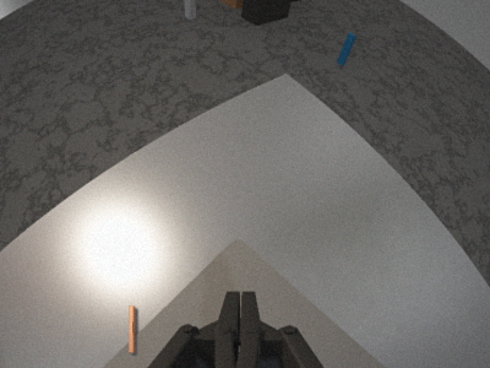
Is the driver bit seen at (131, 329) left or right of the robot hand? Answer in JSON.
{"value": "left"}
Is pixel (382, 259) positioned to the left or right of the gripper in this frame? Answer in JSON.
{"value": "right"}
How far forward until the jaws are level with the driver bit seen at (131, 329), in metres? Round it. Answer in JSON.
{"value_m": 0.15}
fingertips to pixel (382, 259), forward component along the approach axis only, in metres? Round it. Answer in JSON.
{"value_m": 0.26}
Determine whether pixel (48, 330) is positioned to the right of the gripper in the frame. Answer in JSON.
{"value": false}
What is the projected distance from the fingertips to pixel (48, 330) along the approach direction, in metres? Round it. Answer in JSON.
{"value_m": 0.13}
